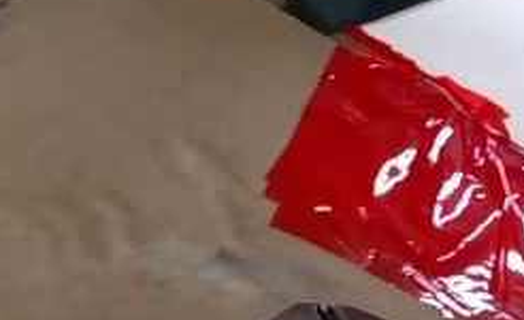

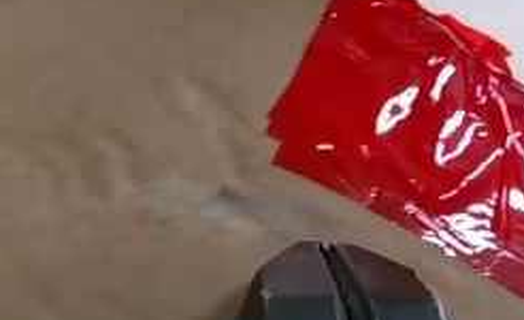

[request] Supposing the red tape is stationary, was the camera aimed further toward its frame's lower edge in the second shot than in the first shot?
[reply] Yes
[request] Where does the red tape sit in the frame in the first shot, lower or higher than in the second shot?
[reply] Lower
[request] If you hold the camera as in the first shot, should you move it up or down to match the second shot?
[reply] Down
